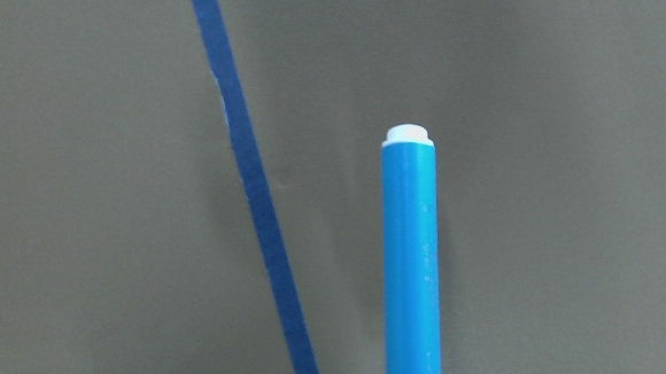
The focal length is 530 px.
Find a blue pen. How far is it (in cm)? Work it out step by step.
Location: (409, 158)
Endpoints: (385, 295), (438, 294)
Size in the image = sqrt((438 - 385)**2 + (295 - 294)**2) = 53 px
Real size ~ 1.4 cm
Depth = focal length * real size / size in the image = 530 * 1.4 / 53 = 14.0 cm
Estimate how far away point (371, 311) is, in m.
0.239
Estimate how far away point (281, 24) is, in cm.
22.2
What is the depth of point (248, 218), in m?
0.232
